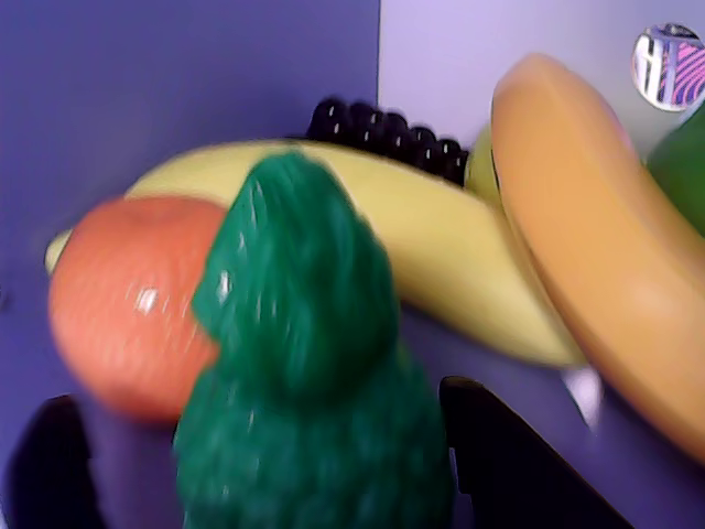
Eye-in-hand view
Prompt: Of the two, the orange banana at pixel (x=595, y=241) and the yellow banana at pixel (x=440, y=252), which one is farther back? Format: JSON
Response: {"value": "yellow banana"}

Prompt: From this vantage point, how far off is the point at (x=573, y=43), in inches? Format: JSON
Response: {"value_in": 10.2}

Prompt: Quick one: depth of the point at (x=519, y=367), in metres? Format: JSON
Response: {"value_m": 0.177}

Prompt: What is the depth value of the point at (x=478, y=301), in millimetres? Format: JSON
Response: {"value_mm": 172}

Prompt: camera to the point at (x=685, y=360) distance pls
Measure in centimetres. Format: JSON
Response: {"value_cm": 12.2}

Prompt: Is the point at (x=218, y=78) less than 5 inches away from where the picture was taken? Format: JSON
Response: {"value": false}

